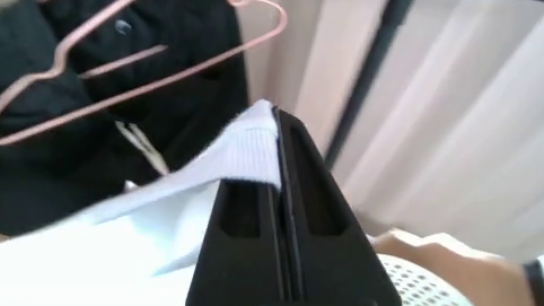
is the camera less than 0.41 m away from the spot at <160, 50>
no
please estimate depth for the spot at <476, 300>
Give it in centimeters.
approximately 145.2 cm
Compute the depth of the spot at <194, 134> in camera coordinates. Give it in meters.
approximately 0.663 m
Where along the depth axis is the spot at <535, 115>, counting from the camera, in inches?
approximately 37.3 in
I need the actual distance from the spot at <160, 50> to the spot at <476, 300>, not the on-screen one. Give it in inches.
approximately 58.4 in
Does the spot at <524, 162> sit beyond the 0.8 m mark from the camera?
yes
